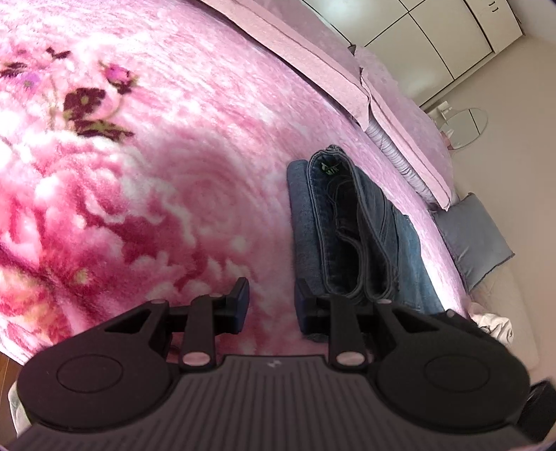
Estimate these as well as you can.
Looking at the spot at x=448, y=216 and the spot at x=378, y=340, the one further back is the spot at x=448, y=216.
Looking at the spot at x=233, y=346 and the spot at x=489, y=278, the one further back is the spot at x=489, y=278.
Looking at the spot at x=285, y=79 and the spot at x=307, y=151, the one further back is the spot at x=285, y=79.
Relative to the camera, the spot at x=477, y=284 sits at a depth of 0.886 m.
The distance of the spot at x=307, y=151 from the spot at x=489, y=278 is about 1.135 m.
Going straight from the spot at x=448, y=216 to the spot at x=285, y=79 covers 0.954 m.
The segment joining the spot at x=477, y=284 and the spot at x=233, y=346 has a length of 1.185 m.
